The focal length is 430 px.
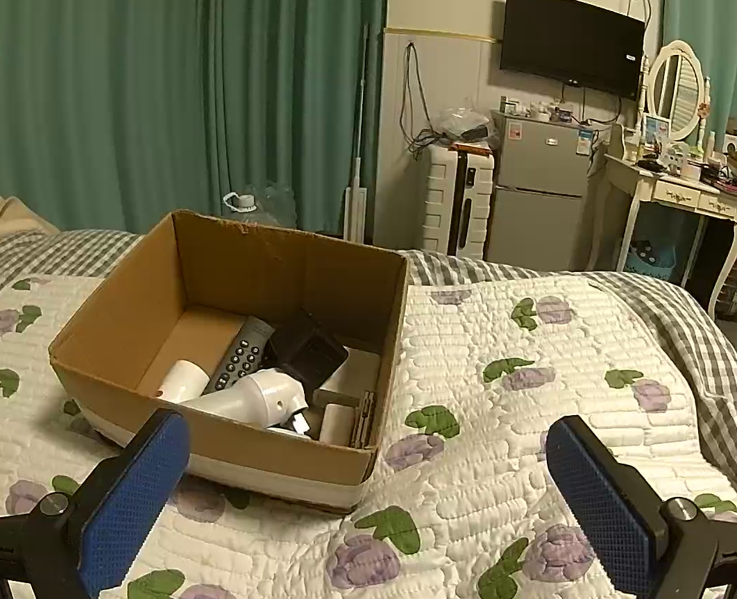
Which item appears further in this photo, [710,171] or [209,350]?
[710,171]

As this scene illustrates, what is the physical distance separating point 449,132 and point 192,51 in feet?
4.257

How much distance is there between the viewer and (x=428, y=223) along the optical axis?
5.543 feet

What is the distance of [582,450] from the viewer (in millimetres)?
84

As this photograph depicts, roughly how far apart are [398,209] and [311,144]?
0.543 m

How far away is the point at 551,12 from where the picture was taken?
148.0cm

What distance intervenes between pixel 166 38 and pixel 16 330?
1674 millimetres

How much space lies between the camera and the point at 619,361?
1.141 feet

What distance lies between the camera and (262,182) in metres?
2.119

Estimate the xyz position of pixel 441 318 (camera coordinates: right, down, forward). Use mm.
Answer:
(73, 19, 427)

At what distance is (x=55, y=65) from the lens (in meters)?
0.892

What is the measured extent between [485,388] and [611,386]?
0.111 metres

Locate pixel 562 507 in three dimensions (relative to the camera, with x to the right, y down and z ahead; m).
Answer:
(0.117, 0.127, 0.220)

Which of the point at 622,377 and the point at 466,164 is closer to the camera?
the point at 622,377

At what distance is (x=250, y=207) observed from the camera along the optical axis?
152.2cm

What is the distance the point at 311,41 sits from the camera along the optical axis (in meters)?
1.775

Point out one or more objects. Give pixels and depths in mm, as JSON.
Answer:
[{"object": "black charger block", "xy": [309, 353], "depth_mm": 314}, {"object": "open cardboard box", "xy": [121, 310], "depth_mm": 293}, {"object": "quilt", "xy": [510, 414], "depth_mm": 294}, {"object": "white cup", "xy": [184, 380], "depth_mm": 300}]

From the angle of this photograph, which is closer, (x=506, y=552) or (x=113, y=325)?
(x=506, y=552)
